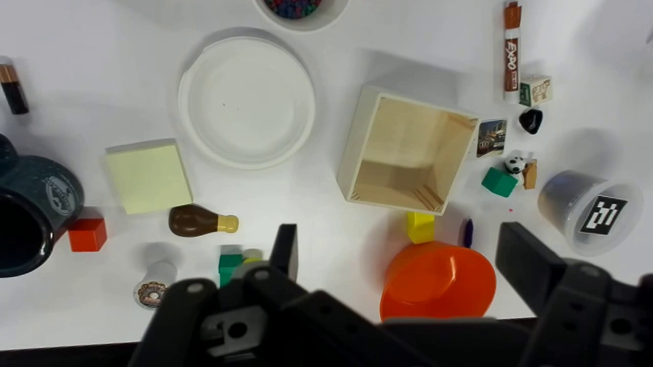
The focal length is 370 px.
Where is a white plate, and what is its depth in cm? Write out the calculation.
Pixel: (246, 87)
Edge pixels: (195, 61), (300, 147)
Apparent size = √((300 - 195)² + (147 - 61)²) = 136 px
Physical size ≈ 14.9 cm
Distance = focal length · physical size / apparent size = 370 · 14.9 / 136 = 40.5 cm
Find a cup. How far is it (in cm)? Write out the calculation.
Pixel: (590, 205)
Edge pixels: (579, 254), (596, 177)
Apparent size = √((596 - 579)² + (254 - 177)²) = 79 px
Physical size ≈ 11.5 cm
Distance = focal length · physical size / apparent size = 370 · 11.5 / 79 = 53.9 cm
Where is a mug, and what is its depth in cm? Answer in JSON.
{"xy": [42, 192], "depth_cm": 36.3}
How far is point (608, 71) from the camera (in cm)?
50.7
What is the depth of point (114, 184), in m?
0.444
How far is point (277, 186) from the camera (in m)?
0.486
